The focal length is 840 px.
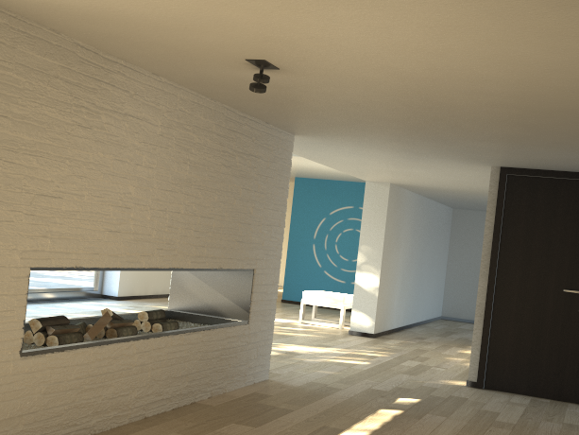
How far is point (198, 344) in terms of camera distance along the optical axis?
214 inches

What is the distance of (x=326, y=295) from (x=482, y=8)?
8.63 m

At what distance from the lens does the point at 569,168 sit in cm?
694

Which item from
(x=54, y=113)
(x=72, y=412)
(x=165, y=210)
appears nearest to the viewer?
(x=54, y=113)

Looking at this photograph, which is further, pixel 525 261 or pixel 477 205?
pixel 477 205

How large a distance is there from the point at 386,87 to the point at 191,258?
67.7 inches

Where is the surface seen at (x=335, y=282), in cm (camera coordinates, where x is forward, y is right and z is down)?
(1424, 79, 111)

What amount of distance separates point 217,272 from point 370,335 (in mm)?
4550

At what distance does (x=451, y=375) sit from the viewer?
7.89 meters

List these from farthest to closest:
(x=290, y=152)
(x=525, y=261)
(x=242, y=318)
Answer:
(x=525, y=261)
(x=290, y=152)
(x=242, y=318)

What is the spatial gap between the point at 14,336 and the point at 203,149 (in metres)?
1.92

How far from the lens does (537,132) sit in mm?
5224

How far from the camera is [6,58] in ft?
11.6

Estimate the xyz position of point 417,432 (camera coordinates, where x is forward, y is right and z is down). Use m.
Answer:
(5.25, 0.81, 1.36)

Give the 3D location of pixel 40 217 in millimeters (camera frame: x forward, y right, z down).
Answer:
(3819, -1134, 3)

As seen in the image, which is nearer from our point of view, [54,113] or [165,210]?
[54,113]

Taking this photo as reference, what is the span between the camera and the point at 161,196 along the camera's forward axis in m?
4.83

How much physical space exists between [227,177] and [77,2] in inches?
95.9

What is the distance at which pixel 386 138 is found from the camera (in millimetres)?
6279

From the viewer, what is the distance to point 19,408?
379 centimetres

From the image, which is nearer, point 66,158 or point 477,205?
point 66,158

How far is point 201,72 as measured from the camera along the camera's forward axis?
4432 mm

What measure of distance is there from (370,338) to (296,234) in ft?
14.4
